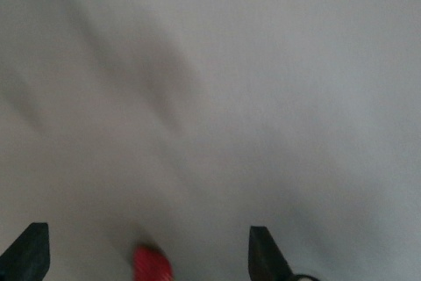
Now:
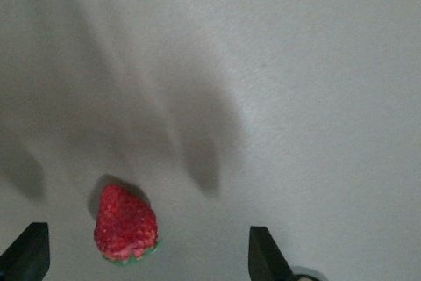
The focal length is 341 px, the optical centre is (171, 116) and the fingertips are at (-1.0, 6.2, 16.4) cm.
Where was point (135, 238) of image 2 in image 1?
out of view
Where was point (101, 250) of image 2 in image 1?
out of view
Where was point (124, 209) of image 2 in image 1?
[149, 264]
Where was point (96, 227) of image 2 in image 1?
[133, 276]
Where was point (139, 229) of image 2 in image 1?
[161, 275]
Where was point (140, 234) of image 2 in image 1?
[162, 279]
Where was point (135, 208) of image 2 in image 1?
[157, 263]
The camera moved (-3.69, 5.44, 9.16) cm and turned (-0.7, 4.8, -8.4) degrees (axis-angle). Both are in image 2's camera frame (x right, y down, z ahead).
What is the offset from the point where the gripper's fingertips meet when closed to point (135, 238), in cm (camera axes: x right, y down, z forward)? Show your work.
In image 1: out of view, so can't triangulate
Depth ≈ 16.0 cm
Right of the camera = (x - centre x) × depth / focal length = (135 - 171) × 16.0 / 341 = -1.7 cm
Down from the camera = (y - centre y) × depth / focal length = (238 - 116) × 16.0 / 341 = 5.7 cm
Offset = (right, down, depth) - fingertips = (-1.7, 5.7, 16.0) - (-1.0, 6.2, 16.4) = (-0.7, -0.5, -0.4) cm
Would closing now pinch that exact spot? yes
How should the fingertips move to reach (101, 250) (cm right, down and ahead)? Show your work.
In image 1: out of view, so can't triangulate
Depth ≈ 16.0 cm
Right of the camera = (x - centre x) × depth / focal length = (101 - 171) × 16.0 / 341 = -3.3 cm
Down from the camera = (y - centre y) × depth / focal length = (250 - 116) × 16.0 / 341 = 6.3 cm
Offset = (right, down, depth) - fingertips = (-3.3, 6.3, 16.0) - (-1.0, 6.2, 16.4) = (-2.3, 0.1, -0.4) cm
Would closing now pinch that exact spot? maybe
